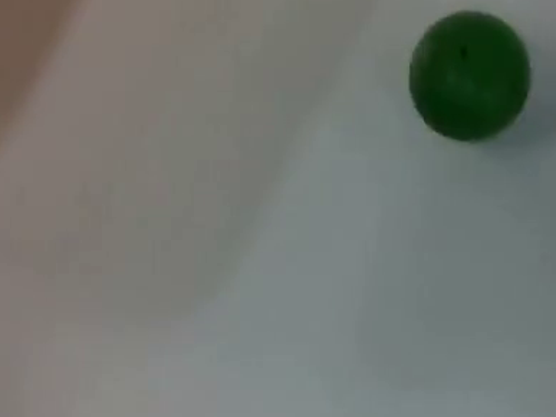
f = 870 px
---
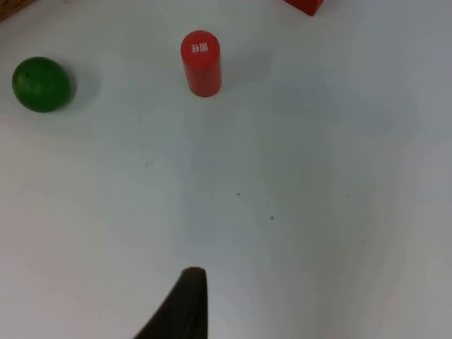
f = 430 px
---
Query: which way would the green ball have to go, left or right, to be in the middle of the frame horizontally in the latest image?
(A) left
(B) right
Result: (B)
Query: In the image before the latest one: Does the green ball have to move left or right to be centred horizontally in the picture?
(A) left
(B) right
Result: (A)
